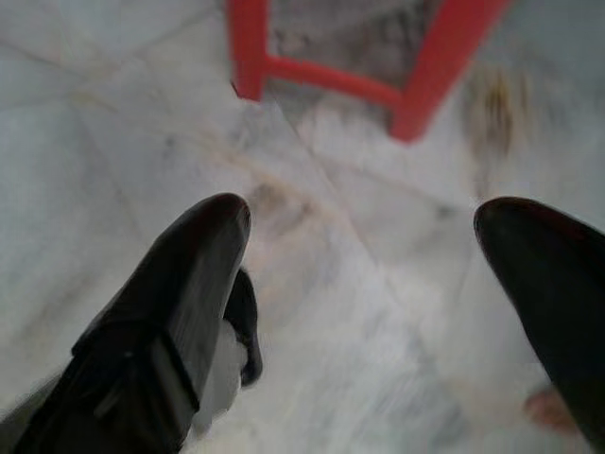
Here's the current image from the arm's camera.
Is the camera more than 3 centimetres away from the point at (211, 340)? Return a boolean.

true

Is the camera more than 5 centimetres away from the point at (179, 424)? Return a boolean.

true

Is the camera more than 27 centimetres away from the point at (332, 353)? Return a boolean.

true

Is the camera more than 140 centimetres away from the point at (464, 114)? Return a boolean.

false

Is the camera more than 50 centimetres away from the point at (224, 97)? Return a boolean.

true

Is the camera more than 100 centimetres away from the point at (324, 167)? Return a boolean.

false

